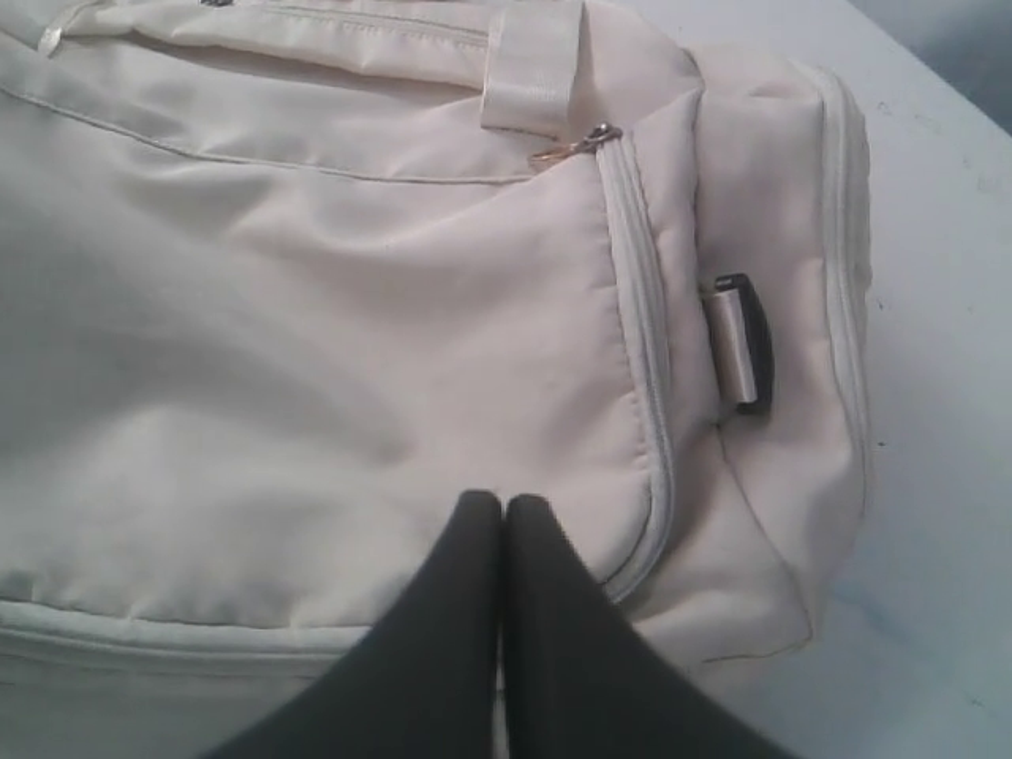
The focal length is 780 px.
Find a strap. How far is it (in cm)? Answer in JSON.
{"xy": [532, 35], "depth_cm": 35.6}
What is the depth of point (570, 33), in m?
0.351
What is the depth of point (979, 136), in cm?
45.5
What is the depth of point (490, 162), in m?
0.341
